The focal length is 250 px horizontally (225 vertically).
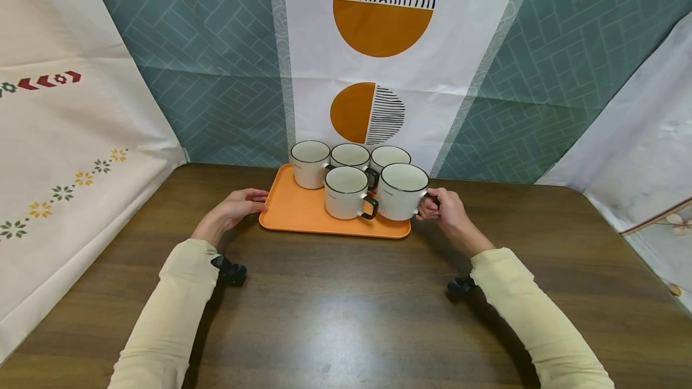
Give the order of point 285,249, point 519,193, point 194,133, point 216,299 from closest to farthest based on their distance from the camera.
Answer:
point 216,299 → point 285,249 → point 194,133 → point 519,193

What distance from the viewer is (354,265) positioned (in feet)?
1.499

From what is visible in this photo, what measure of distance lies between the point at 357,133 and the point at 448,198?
0.840ft

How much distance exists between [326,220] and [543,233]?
44.8cm

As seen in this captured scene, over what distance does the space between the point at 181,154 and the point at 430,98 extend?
0.563m

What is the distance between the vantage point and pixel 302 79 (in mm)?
476

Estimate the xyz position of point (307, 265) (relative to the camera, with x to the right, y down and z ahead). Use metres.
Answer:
(-0.074, 0.140, 0.453)

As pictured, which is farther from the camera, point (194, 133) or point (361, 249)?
point (194, 133)

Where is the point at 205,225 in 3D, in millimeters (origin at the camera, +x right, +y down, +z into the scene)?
(-227, 52, 402)

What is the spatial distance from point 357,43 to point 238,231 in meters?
0.434

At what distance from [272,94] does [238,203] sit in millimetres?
243

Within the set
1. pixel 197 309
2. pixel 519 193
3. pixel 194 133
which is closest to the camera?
pixel 197 309

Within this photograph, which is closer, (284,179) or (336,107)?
(336,107)

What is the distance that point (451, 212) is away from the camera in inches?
15.94

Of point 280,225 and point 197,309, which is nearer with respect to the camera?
point 197,309

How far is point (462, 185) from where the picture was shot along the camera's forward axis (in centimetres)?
64.1

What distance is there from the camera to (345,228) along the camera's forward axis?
0.510 m

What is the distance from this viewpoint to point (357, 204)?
1.690 feet

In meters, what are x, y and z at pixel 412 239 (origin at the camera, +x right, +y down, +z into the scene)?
(0.124, 0.096, 0.499)

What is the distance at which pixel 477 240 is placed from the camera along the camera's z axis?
1.298 feet

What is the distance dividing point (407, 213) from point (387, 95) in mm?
252

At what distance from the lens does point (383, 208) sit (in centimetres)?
49.0

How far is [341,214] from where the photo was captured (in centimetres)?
52.4
